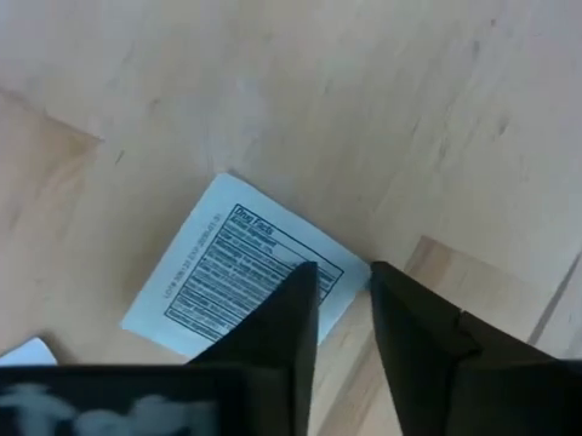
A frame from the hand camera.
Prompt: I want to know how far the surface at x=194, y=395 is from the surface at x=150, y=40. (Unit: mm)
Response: Around 69 millimeters, point to point.

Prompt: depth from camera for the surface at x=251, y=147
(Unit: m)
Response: Maybe 0.082 meters.

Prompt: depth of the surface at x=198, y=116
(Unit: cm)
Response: Depth: 8.1 centimeters.

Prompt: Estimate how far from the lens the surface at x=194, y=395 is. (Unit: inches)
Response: Roughly 1.4 inches.

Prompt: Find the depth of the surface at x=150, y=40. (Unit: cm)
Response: 7.8 centimeters from the camera.

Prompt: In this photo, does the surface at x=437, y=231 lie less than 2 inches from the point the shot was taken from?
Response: No.

